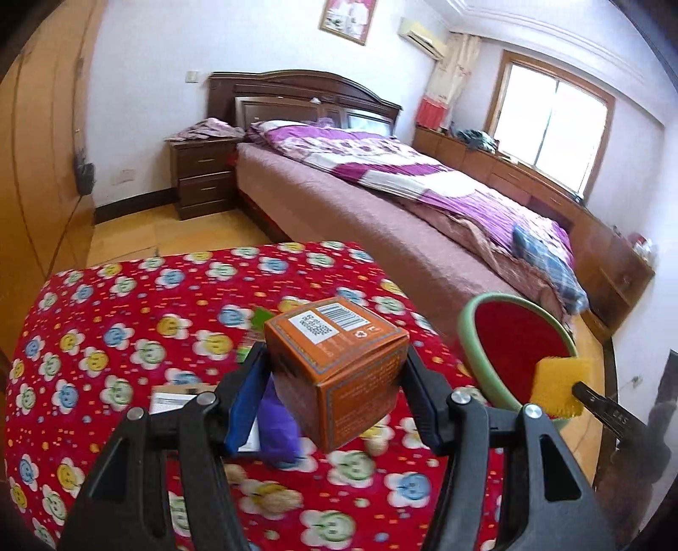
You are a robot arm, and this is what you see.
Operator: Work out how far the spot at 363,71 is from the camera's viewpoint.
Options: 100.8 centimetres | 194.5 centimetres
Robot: 194.5 centimetres
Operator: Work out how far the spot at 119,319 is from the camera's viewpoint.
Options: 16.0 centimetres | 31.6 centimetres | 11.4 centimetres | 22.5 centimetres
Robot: 22.5 centimetres
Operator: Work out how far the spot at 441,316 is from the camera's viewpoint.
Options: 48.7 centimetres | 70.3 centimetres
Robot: 70.3 centimetres
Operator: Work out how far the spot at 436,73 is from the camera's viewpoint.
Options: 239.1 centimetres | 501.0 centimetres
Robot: 239.1 centimetres
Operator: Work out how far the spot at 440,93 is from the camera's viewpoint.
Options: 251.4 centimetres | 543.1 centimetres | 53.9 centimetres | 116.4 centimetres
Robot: 251.4 centimetres
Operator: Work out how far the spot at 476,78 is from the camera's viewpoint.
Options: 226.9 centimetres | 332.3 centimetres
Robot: 226.9 centimetres
